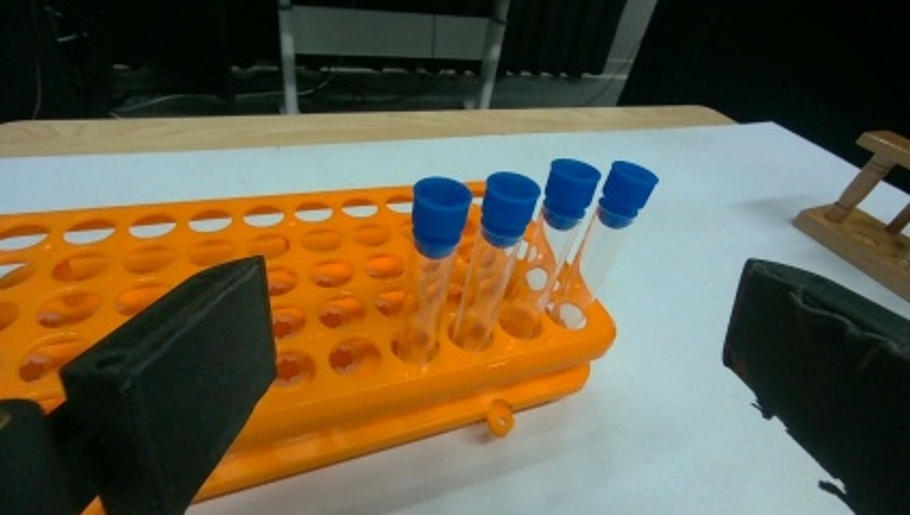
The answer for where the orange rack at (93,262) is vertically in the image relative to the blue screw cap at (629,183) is down.
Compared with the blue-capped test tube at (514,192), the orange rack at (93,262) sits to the left in the photo.
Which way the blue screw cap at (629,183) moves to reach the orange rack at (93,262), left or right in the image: left.
